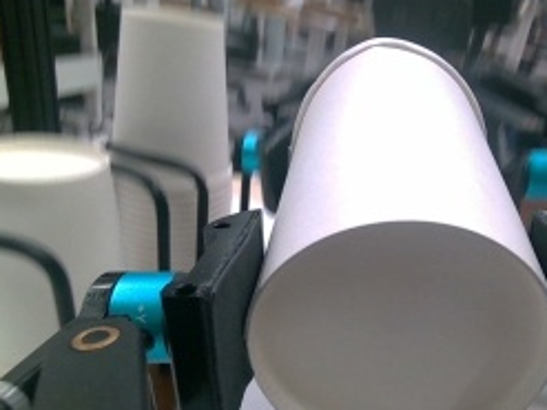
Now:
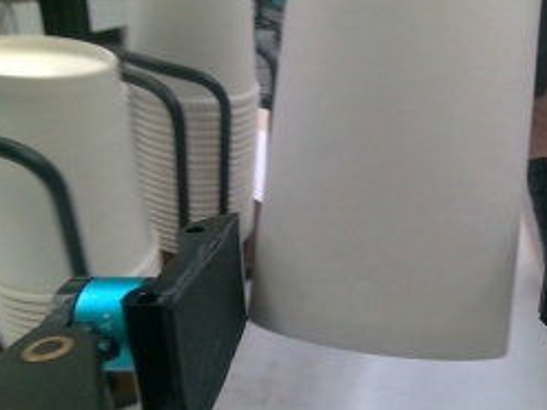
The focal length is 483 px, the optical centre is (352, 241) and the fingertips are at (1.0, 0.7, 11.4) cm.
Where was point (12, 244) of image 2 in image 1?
[4, 328]
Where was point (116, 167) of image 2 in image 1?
[106, 254]
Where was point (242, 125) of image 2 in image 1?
[218, 207]
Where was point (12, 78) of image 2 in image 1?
[18, 182]
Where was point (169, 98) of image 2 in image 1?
[154, 186]
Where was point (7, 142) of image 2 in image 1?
[15, 240]
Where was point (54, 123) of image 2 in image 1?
[51, 218]
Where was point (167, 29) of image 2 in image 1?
[151, 123]
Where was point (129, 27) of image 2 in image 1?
[115, 120]
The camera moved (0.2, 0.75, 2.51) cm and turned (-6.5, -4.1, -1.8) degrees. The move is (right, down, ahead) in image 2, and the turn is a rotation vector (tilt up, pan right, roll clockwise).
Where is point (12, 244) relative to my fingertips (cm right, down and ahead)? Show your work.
Same point in image 1: (4, 328)
Lens distortion: small
Corrected for the turn = (4, 328) rotated by (6.5, 4.1, 1.8) degrees = (56, 260)
Parallax in x = 56 − 12 = 44 px
Pixels from centre = 56 − 352 = -296 px
Depth = (focal length × move right − pixels from centre × move ahead) ÷ parallax = (483 × 0.2 − (-296) × 2.51) ÷ 44 = (96.6 − (-742.96)) ÷ 44 = 839.56 ÷ 44 = 19.1 cm
Right of the camera ≈ -13.6 cm
Down from the camera ≈ 0.1 cm
Offset = (right, down, depth) − fingertips = (-13.6, 0.1, 19.1) − (1.0, 0.7, 11.4) = (-14.6, -0.6, 7.7) cm
Between the fingers? no
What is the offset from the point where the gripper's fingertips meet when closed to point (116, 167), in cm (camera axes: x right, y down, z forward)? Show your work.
Same point in image 1: (106, 254)
Lens distortion: small
Corrected for the turn = (106, 254) rotated by (6.5, 4.1, 1.8) degrees = (148, 193)
Parallax in x = 148 − 116 = 32 px
Pixels from centre = 148 − 352 = -204 px
Depth = (focal length × move right − pixels from centre × move ahead) ÷ parallax = (483 × 0.2 − (-204) × 2.51) ÷ 32 = (96.6 − (-512.04)) ÷ 32 = 608.64 ÷ 32 = 19.0 cm
Right of the camera = (x − centre x) × depth ÷ focal length = (116 − 352) × 19.0 ÷ 483 = -9.3 cm
Down from the camera = (y − centre y) × depth ÷ focal length = (167 − 241) × 19.0 ÷ 483 = -2.9 cm
Offset = (right, down, depth) − fingertips = (-9.3, -2.9, 19.0) − (1.0, 0.7, 11.4) = (-10.3, -3.6, 7.6) cm
Between the fingers? no
